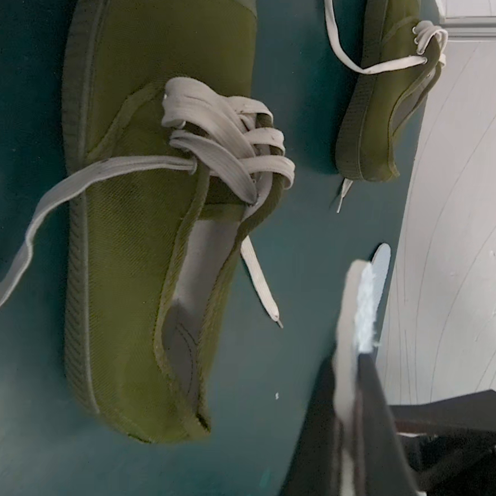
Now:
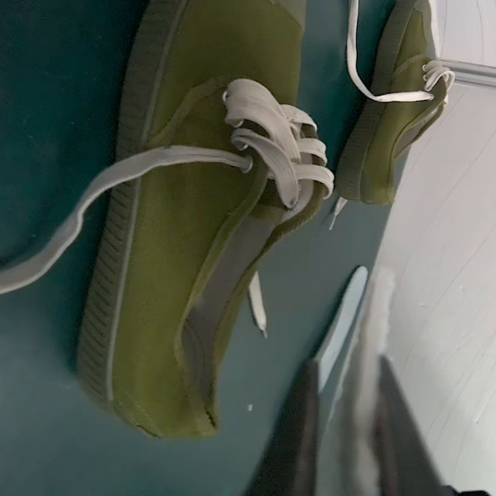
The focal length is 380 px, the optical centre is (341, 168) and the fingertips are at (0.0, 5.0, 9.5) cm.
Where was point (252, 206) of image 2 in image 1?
[200, 208]
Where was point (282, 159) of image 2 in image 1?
[223, 156]
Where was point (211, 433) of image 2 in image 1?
[204, 435]
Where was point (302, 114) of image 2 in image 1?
[254, 104]
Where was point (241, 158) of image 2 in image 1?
[185, 160]
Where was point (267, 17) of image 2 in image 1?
[206, 6]
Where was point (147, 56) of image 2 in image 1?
[74, 70]
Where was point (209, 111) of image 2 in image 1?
[152, 115]
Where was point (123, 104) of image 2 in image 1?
[63, 122]
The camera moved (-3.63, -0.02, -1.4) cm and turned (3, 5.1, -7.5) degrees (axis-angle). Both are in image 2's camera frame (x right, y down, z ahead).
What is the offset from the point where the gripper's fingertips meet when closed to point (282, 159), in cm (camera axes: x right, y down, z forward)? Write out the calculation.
In image 1: (223, 156)
Lens distortion: small
Without the rotation = (223, 156) rotated by (-3, -5.1, 7.5) degrees = (186, 158)
Shift in x = 186 - 282 = -96 px
Pixels from centre = 186 - 341 = -155 px
Depth = (focal length * move right - pixels from centre * move ahead) / shift = (380 * (-3.63) - (-155) * (-1.4)) / (-96) = (-1379.4 - 217) / (-96) = -1596.4 / (-96) = 16.6 cm
Right of the camera = (x - centre x) * depth / focal length = (282 - 341) * 16.6 / 380 = -2.6 cm
Down from the camera = (y - centre y) * depth / focal length = (159 - 168) * 16.6 / 380 = -0.4 cm
From the fingertips = (right, down, depth) - fingertips = (-2.6, -0.4, 16.6) - (0.0, 5.0, 9.5) = (-2.6, -5.4, 7.1) cm
If I closed now, would that point be between the fingertips? no
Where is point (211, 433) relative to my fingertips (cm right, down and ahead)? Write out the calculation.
In image 1: (204, 435)
Lens distortion: small
Without the rotation = (204, 435) rotated by (-3, -5.1, 7.5) degrees = (120, 454)
Shift in x = 120 - 211 = -91 px
Pixels from centre = 120 - 341 = -221 px
Depth = (focal length * move right - pixels from centre * move ahead) / shift = (380 * (-3.63) - (-221) * (-1.4)) / (-91) = (-1379.4 - 309.4) / (-91) = -1688.8 / (-91) = 18.6 cm
Right of the camera ~ -6.4 cm
Down from the camera ~ 12.2 cm
From the fingertips = (right, down, depth) - fingertips = (-6.4, 12.2, 18.6) - (0.0, 5.0, 9.5) = (-6.4, 7.2, 9.1) cm
If I closed now, would that point be between the fingertips? no
